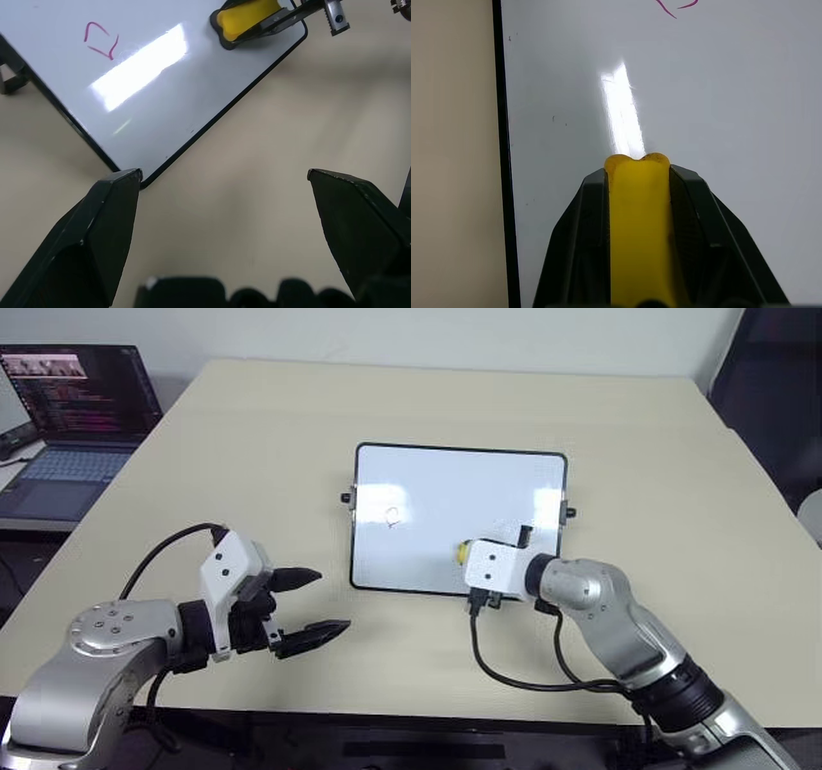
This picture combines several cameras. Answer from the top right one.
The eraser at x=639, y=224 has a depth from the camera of 9 cm.
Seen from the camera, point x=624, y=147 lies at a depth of 12 cm.
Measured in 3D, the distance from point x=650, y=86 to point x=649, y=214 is 7 cm.
